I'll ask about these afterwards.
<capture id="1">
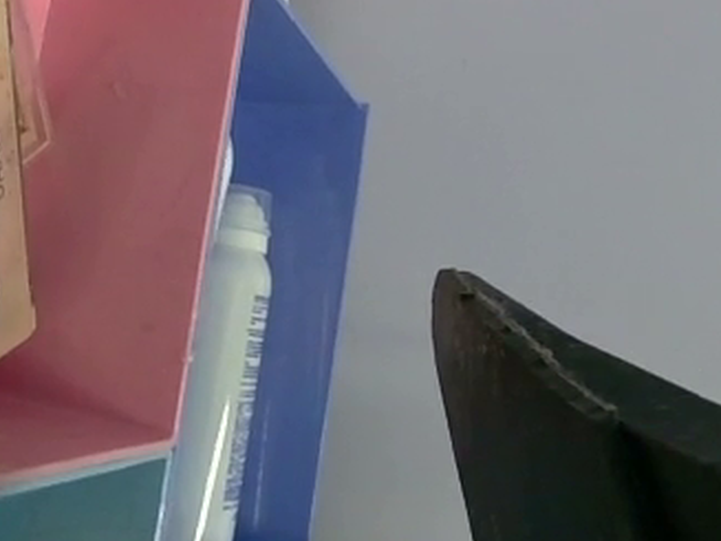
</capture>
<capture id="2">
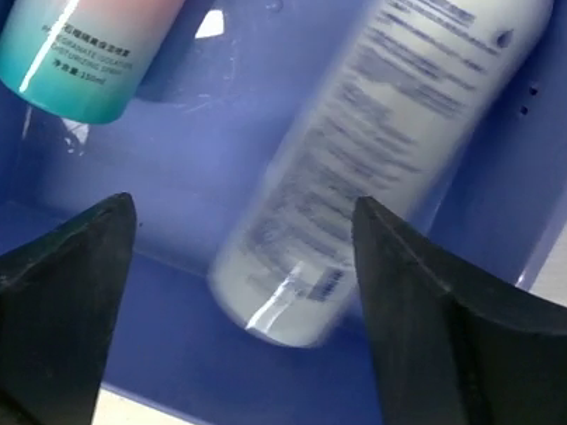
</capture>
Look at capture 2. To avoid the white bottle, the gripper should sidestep left.
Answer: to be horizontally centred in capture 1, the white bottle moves right.
